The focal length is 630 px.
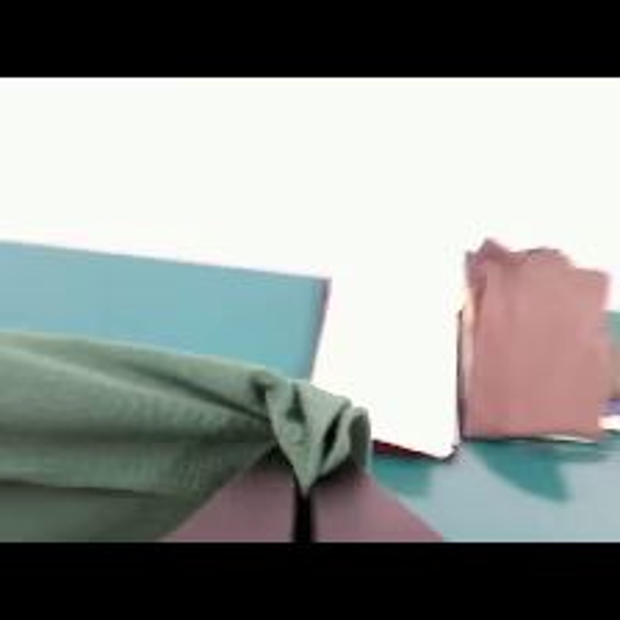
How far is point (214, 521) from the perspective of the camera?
11.2 centimetres

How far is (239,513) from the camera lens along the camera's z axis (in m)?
0.115

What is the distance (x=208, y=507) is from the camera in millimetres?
117

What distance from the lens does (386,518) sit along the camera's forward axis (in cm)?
11.2

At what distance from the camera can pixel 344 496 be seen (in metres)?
0.122

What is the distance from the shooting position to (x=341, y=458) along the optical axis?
0.138m

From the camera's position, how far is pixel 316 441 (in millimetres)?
129

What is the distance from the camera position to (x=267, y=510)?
117 millimetres
